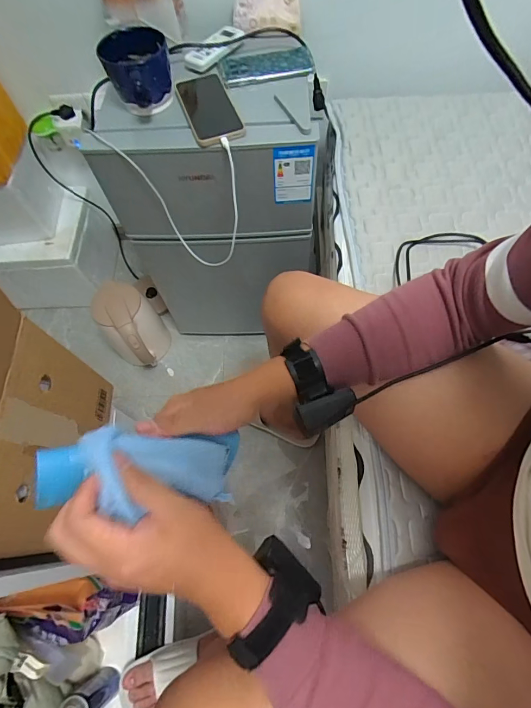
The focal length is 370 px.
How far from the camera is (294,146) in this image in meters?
0.584

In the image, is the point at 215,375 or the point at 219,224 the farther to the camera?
the point at 215,375

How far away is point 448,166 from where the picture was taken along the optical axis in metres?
0.739

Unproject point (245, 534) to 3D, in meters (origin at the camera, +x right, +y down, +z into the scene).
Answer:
(-0.050, 0.447, 0.901)

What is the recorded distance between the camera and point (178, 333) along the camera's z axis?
3.848ft

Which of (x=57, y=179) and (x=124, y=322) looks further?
(x=57, y=179)

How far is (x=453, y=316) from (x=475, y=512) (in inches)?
8.85

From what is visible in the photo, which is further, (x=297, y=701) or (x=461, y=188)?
(x=461, y=188)

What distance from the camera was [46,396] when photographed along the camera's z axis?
46.8cm

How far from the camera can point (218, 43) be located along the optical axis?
0.676m

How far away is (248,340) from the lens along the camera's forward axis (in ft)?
3.811

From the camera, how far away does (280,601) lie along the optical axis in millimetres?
306

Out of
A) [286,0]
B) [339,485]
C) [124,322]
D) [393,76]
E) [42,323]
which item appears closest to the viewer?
[339,485]

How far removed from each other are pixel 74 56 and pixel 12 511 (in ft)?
2.992

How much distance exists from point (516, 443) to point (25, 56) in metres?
1.182

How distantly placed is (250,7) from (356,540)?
3.043ft

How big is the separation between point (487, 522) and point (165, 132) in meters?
0.702

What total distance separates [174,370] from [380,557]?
0.805 meters

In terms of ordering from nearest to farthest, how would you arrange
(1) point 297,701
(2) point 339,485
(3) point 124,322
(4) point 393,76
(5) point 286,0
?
(1) point 297,701 → (2) point 339,485 → (5) point 286,0 → (3) point 124,322 → (4) point 393,76

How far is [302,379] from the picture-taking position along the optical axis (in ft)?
1.313

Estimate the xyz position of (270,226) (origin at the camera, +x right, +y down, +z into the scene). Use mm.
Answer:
(10, -253, 730)

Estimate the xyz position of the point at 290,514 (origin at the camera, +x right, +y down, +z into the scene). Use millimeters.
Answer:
(64, 414, 936)

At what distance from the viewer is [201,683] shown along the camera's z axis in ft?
1.128
